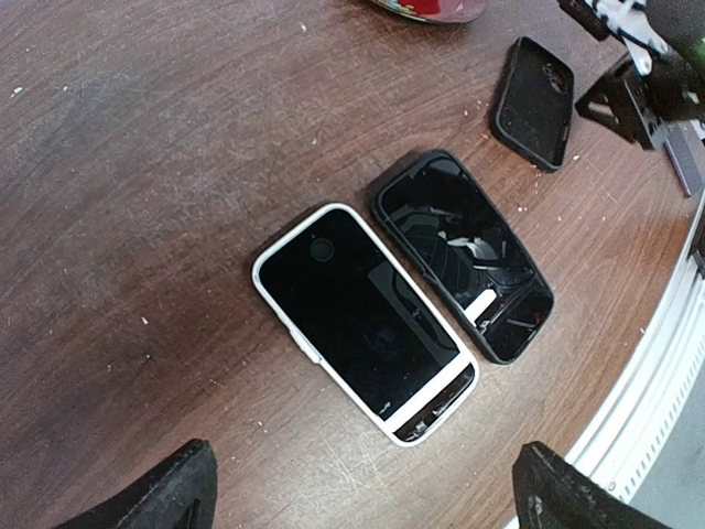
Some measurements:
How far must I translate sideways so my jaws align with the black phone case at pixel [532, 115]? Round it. From here, 15cm right.
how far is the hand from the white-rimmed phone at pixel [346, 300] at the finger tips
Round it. Distance is 13cm.
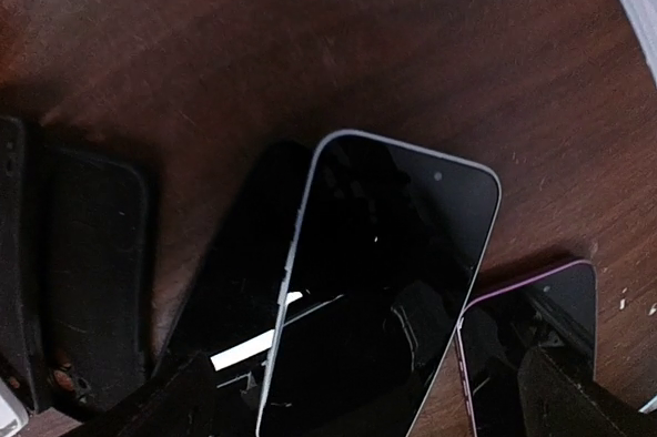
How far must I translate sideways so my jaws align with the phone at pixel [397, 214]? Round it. From here, 1cm right.
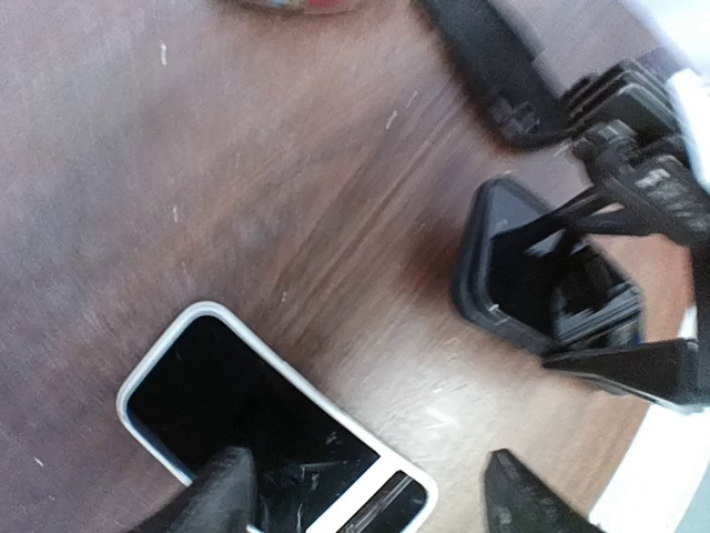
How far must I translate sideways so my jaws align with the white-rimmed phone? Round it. From here, 7cm left.
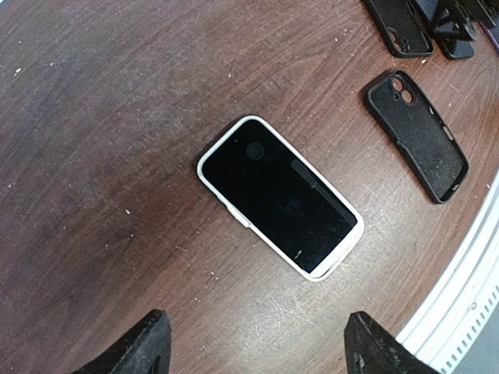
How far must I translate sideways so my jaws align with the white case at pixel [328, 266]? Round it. From here, 6cm right.
